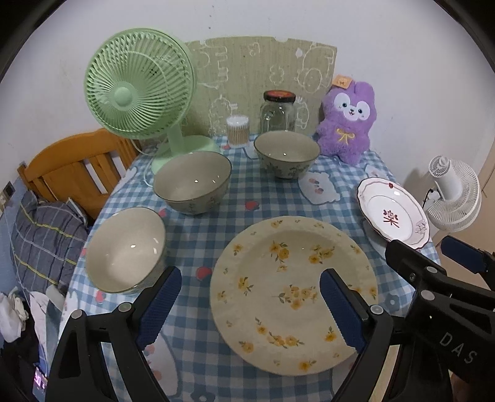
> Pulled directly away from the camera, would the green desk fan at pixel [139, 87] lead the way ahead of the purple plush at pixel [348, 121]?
no
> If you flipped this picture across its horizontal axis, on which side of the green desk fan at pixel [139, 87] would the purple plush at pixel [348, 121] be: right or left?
right
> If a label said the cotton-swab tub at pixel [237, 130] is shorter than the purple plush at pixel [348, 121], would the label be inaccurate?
no
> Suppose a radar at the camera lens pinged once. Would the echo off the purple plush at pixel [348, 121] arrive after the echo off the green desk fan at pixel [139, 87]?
yes
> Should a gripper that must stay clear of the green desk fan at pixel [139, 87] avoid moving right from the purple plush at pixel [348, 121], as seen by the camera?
no
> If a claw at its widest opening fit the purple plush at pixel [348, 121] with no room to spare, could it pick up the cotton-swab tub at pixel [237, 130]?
yes
